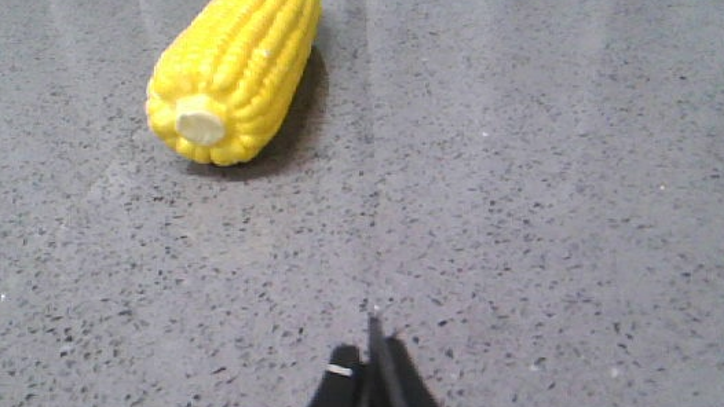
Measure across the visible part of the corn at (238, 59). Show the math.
Real size: about 4.8 cm
Edge pixels: (179, 35), (298, 83)
Size in the image = sqrt((298 - 179)^2 + (83 - 35)^2) = 128 px
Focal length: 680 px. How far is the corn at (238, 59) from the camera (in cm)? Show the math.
Depth = focal length * real size / size in the image = 680 * 4.8 / 128 = 25.5 cm
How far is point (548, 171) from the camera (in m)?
0.250
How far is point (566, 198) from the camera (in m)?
0.235
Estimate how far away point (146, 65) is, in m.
0.352
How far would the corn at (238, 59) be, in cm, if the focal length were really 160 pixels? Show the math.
Depth = focal length * real size / size in the image = 160 * 4.8 / 128 = 6.0 cm
